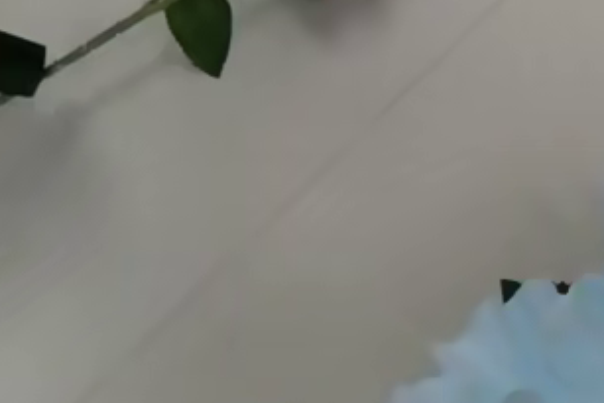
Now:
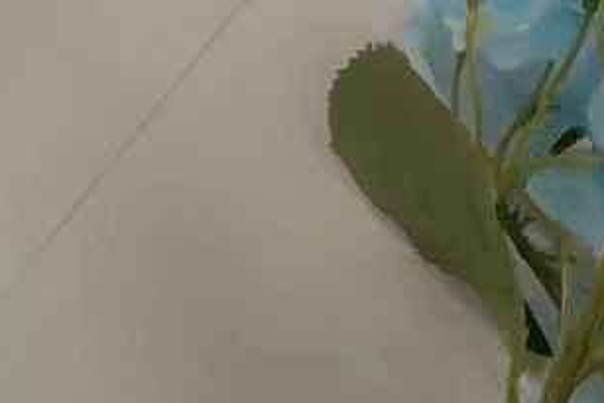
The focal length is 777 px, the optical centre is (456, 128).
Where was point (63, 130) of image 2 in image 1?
[257, 149]
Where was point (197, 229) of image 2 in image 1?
[386, 267]
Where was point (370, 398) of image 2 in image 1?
out of view
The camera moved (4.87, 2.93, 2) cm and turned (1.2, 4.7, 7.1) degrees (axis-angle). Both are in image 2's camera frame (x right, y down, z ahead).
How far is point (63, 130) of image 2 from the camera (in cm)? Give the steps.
Match in image 1: (257, 149)
Lens distortion: small
With the camera's turn undone = (257, 149) rotated by (-1.2, -4.7, -7.1) degrees = (193, 195)
Disparity in x = 193 - 63 = 130 px
Pixels from centre = 193 - 456 = -263 px
Depth = (focal length × move right - pixels from centre × move ahead) / disparity = (777 × 4.87 - (-263) × 2) / 130 = (3783.99 - (-526)) / 130 = 4309.99 / 130 = 33.2 cm
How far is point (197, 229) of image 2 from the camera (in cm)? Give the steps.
Match in image 1: (386, 267)
Lens distortion: small
With the camera's turn undone = (386, 267) rotated by (-1.2, -4.7, -7.1) degrees = (340, 297)
Disparity in x = 340 - 197 = 143 px
Pixels from centre = 340 - 456 = -116 px
Depth = (focal length × move right - pixels from centre × move ahead) / disparity = (777 × 4.87 - (-116) × 2) / 143 = (3783.99 - (-232)) / 143 = 4015.99 / 143 = 28.1 cm
